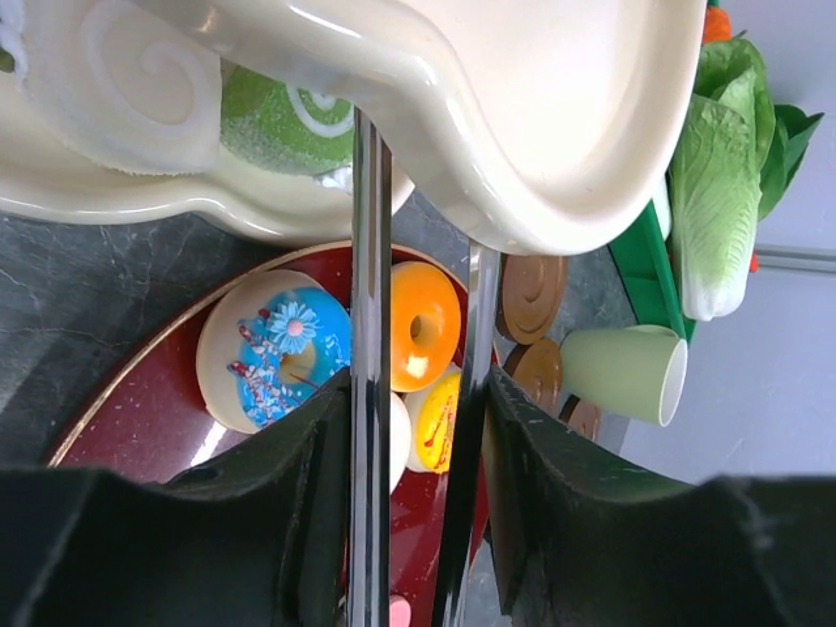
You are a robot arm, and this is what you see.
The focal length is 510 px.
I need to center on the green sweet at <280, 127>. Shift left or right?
left
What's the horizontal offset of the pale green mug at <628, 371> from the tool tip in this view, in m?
0.180 m to the right
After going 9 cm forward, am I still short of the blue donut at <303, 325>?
nope
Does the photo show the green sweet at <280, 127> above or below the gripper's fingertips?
above
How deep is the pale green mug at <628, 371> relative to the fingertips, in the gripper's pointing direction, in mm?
approximately 169 mm
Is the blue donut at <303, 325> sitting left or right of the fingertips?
left
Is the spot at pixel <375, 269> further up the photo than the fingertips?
yep
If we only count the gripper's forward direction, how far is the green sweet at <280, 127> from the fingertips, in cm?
approximately 8.5 cm
